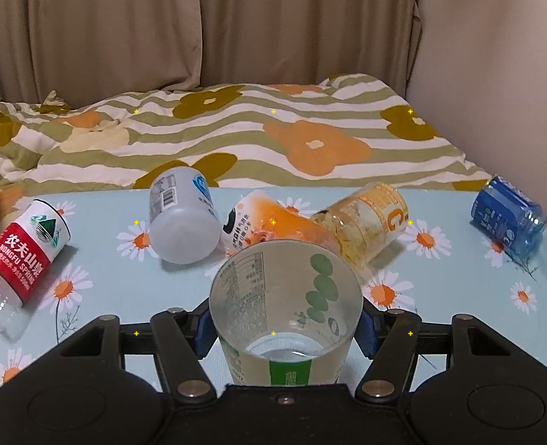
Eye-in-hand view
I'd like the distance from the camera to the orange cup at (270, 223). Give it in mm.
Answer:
231 mm
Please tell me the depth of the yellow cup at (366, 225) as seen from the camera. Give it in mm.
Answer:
237 mm
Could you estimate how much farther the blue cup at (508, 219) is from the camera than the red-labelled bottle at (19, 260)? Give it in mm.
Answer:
63 mm
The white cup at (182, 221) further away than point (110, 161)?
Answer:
No
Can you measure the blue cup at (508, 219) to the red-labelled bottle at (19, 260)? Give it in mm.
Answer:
485 mm
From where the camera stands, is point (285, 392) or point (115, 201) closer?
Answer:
Point (285, 392)
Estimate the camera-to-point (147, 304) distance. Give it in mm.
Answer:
237 mm
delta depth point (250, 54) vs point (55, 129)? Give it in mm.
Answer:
456 mm
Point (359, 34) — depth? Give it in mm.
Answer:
1294 mm
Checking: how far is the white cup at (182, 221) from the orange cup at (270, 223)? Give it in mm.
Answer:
72 mm
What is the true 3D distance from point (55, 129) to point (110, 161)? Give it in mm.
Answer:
308 mm
